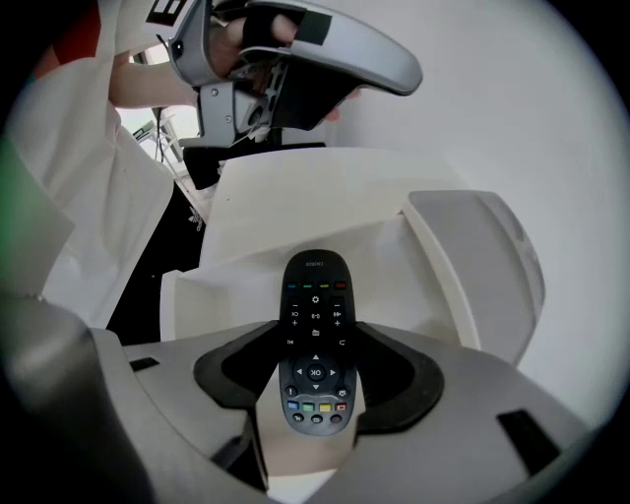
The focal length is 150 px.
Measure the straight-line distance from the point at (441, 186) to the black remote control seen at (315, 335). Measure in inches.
Around 16 inches.
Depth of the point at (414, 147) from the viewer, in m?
Around 0.45 metres.
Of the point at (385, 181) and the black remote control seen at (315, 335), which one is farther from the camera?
The point at (385, 181).
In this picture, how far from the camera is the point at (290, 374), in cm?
Around 8 centimetres.
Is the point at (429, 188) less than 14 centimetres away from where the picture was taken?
No.
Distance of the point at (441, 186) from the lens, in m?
Around 0.27 metres.
